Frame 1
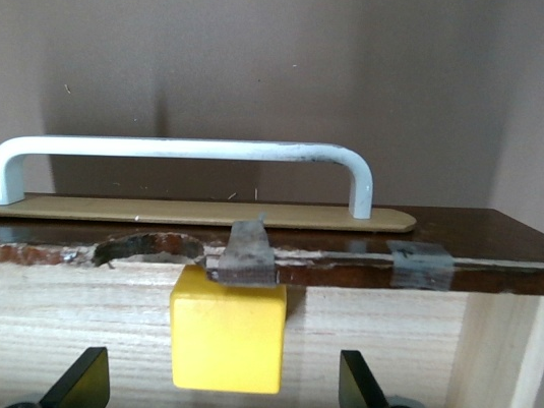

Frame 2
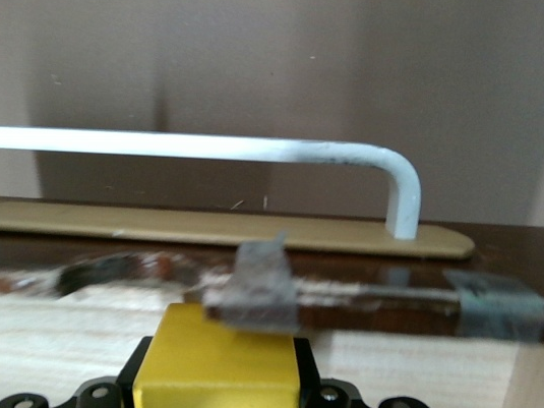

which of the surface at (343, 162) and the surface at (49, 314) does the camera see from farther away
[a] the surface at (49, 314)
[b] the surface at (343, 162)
[a] the surface at (49, 314)

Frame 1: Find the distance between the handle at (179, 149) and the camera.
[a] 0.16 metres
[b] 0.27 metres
[a] 0.16 metres

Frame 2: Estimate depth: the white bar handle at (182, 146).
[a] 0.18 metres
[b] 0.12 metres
[b] 0.12 metres

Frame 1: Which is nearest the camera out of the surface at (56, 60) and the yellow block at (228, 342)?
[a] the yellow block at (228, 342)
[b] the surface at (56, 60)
[a] the yellow block at (228, 342)

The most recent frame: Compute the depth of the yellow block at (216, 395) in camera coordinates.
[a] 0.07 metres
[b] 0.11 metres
[b] 0.11 metres

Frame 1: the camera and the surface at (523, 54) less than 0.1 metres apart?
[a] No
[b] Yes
[a] No

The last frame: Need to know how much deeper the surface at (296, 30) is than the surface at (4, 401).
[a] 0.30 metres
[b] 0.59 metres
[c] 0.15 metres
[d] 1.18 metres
[c] 0.15 metres

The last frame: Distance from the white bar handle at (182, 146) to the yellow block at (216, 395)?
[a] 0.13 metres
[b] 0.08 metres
[b] 0.08 metres

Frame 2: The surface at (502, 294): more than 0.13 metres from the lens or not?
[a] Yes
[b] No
[b] No

